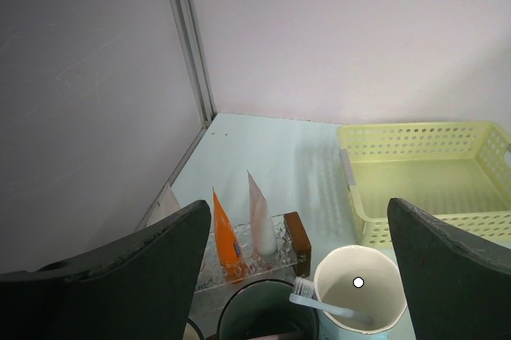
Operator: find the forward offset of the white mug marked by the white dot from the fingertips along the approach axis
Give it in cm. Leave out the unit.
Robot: 3.2
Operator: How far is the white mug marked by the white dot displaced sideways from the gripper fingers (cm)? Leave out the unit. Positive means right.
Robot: 6.0
